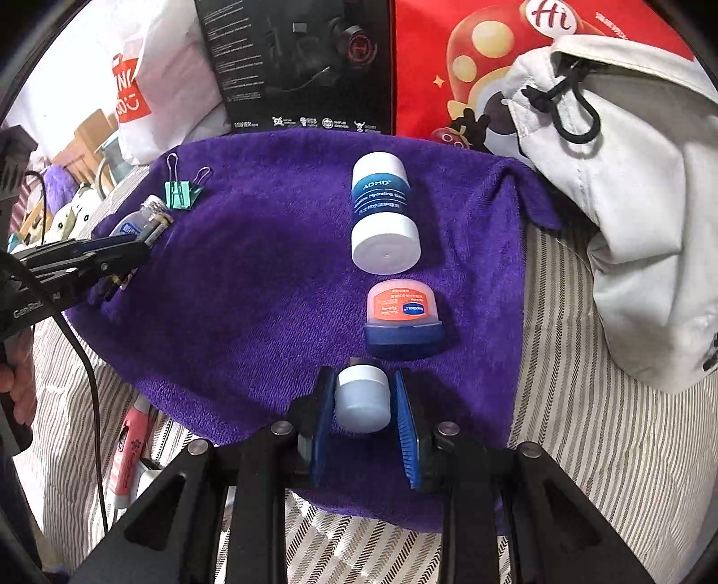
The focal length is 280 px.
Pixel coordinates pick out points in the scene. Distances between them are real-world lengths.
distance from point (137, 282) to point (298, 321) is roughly 153 mm
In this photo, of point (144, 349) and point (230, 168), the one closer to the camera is point (144, 349).
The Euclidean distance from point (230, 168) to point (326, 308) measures 180 mm.
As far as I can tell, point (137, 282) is 168 mm from the camera.
